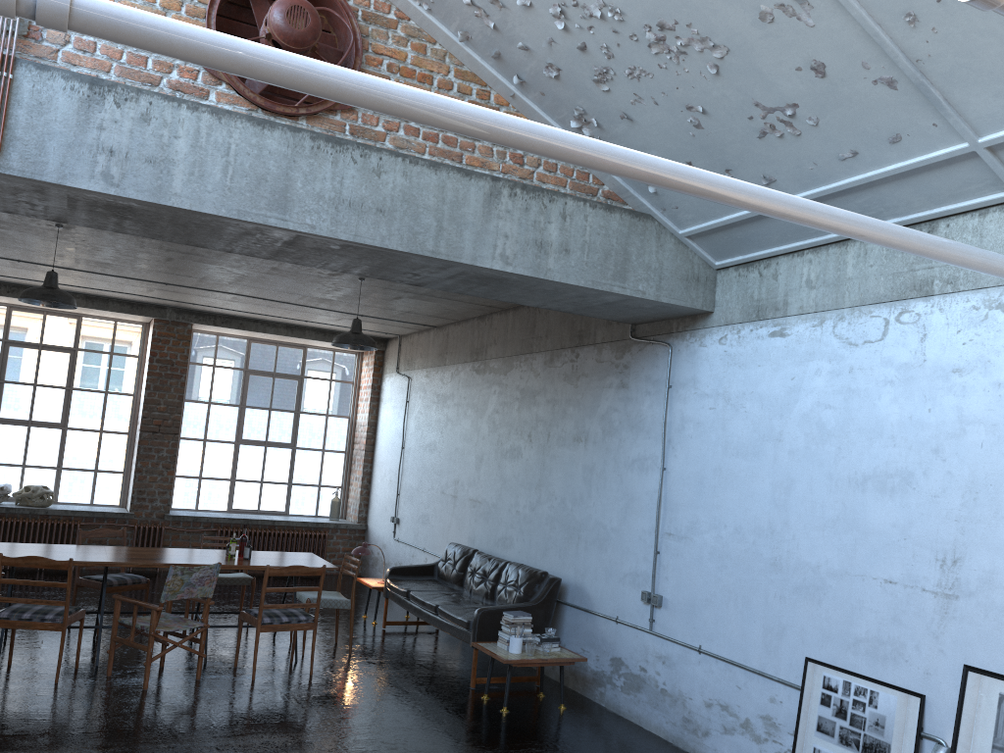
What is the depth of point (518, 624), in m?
7.684
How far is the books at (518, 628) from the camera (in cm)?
769.7
